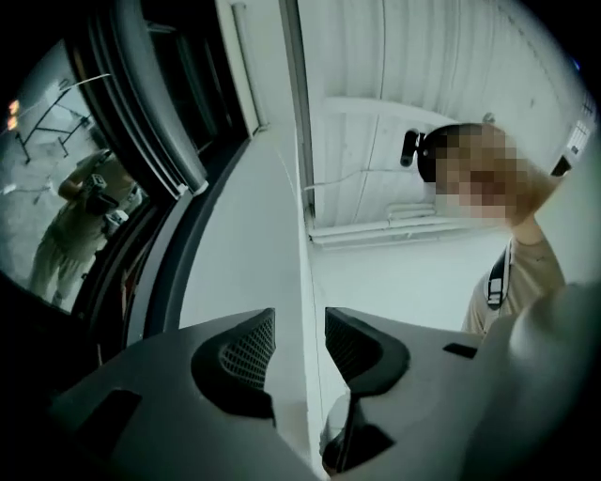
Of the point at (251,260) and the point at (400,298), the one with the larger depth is the point at (400,298).
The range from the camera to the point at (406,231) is 5.5 ft.
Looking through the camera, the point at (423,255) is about 5.8 ft away.
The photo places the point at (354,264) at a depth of 6.0 ft.
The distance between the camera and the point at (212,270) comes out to 0.8 ft.
